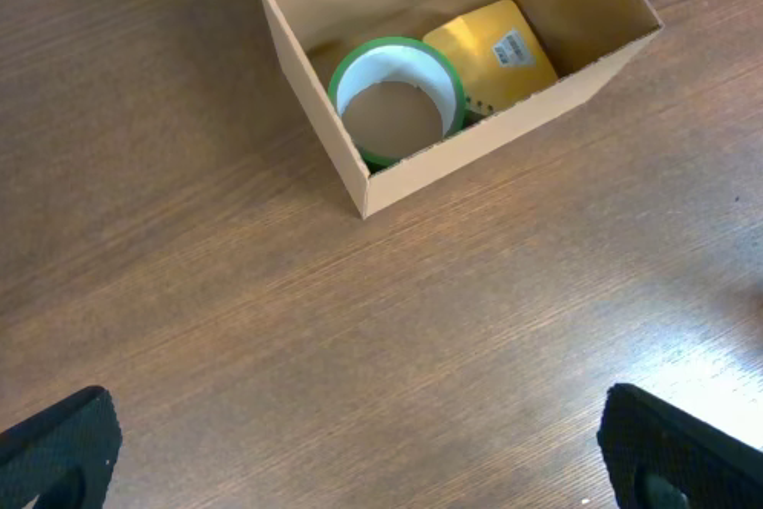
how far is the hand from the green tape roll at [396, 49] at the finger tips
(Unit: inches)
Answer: 11.3 in
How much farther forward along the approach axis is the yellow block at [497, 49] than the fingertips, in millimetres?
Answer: 314 mm
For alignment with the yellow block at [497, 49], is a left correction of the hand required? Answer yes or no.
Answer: no
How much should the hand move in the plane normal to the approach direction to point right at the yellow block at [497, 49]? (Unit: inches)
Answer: 3.8 in to the right and 1.3 in up
